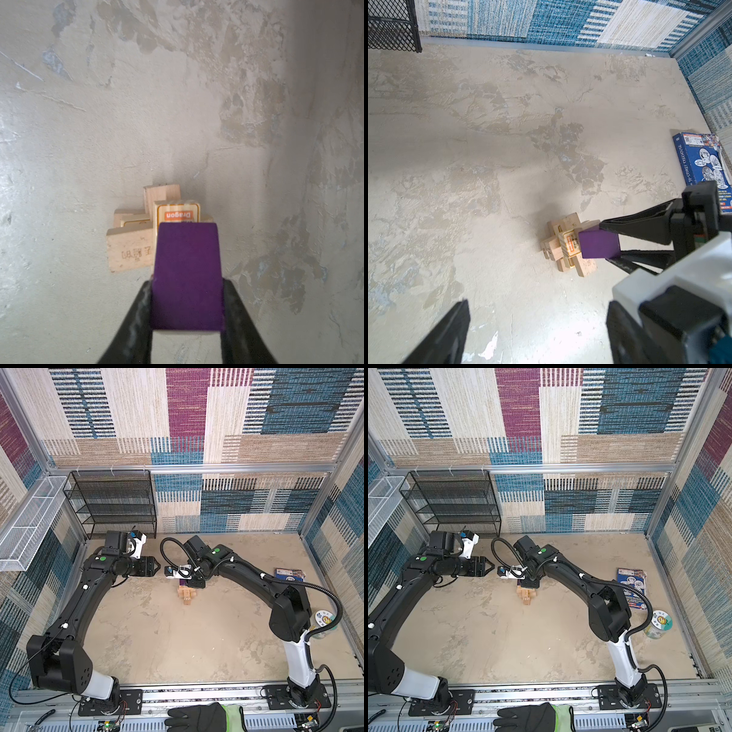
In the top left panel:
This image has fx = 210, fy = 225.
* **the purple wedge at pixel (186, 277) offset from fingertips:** 0.1cm right; 1.4cm up; 0.2cm back
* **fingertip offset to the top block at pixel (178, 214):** 0.3cm left; 1.2cm up; 4.3cm forward
